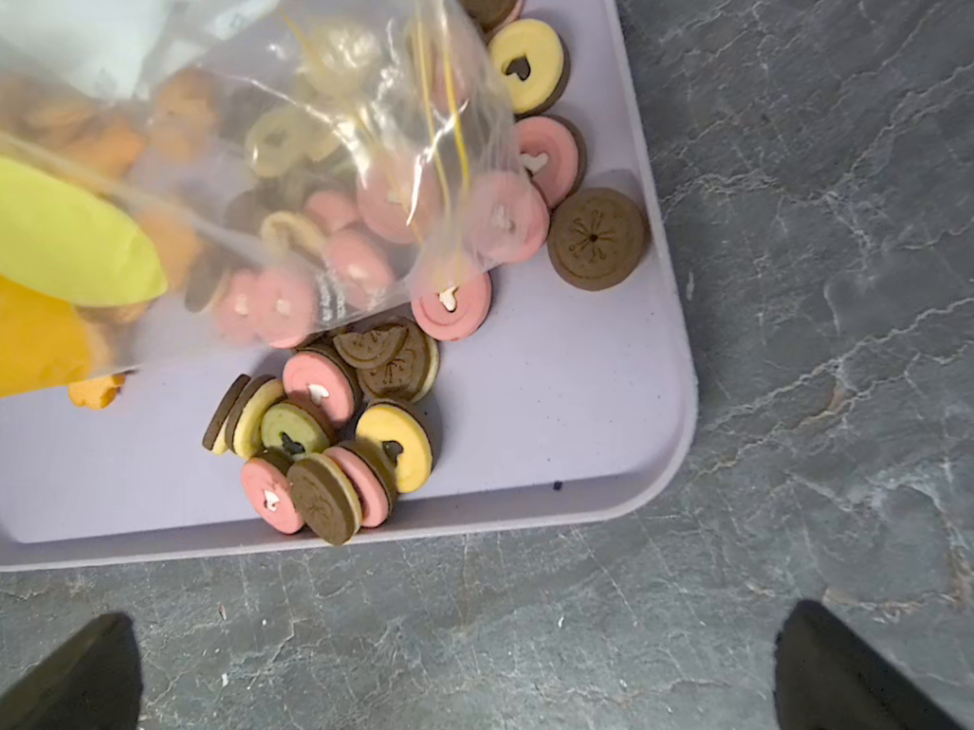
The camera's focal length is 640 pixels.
1. Tell me how far into the scene the lilac tray located at (560, 410) sits, measured from the camera. Give it in inches. Roughly is fine.
8 inches or so.
2. Tell me whether the lilac tray located at (560, 410) sits left of the fingers.
no
